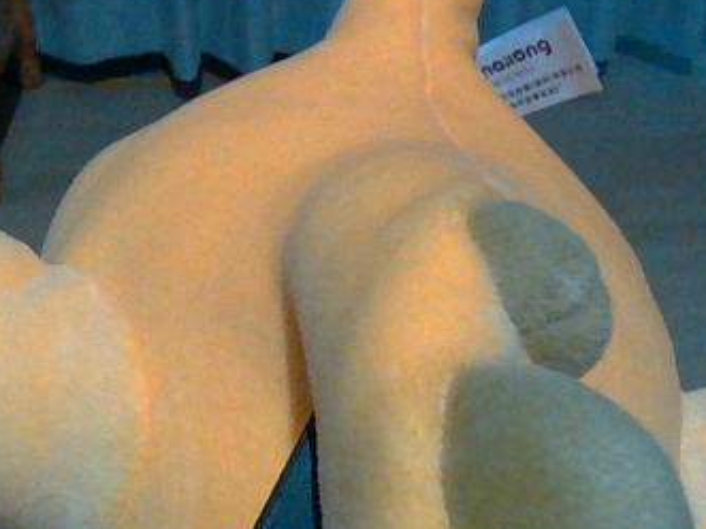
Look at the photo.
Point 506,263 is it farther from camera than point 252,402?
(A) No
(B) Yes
(A) No
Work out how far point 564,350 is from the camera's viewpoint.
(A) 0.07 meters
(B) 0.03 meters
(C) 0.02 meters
(A) 0.07 meters
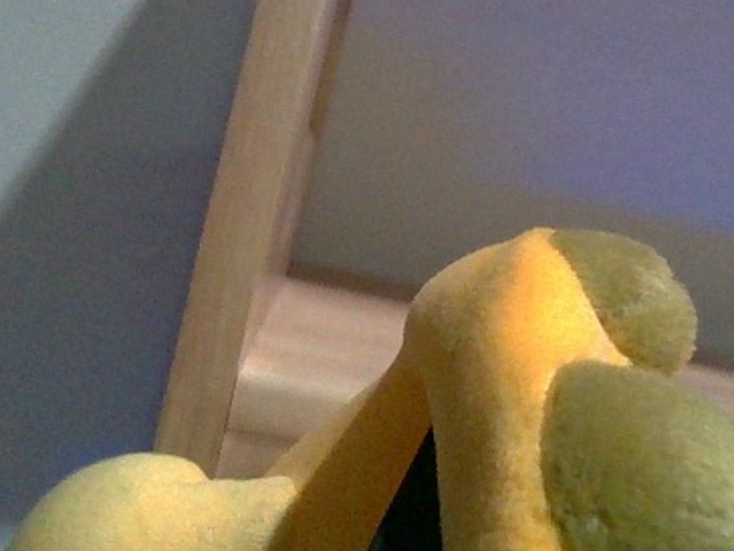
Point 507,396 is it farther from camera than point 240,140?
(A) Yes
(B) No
(B) No
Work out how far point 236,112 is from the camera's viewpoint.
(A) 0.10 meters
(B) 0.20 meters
(B) 0.20 meters
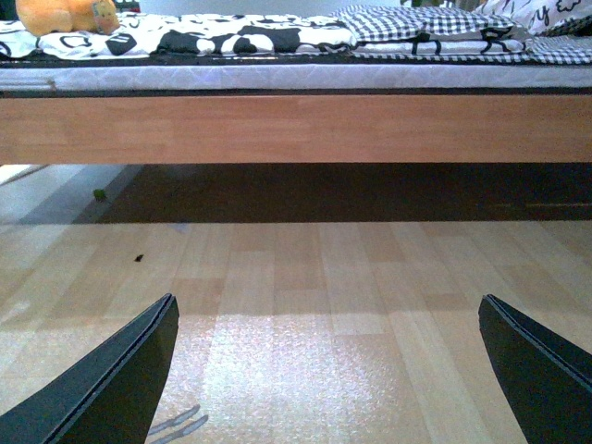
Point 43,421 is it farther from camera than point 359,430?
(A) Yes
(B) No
(B) No
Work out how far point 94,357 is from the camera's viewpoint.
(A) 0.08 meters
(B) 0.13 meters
(A) 0.08 meters
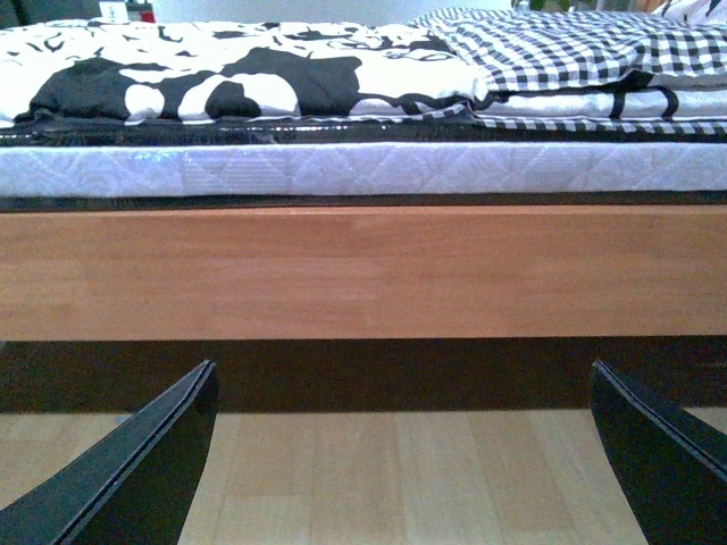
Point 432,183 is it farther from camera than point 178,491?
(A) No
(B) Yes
(B) Yes
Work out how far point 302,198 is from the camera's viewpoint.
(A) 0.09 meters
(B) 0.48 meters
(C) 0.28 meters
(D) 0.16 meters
(B) 0.48 meters
